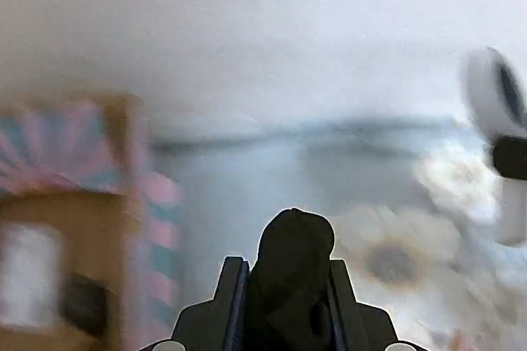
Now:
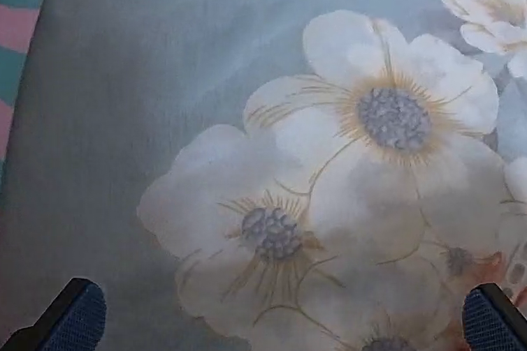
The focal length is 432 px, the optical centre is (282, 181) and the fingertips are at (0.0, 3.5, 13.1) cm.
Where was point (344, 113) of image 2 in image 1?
[363, 269]
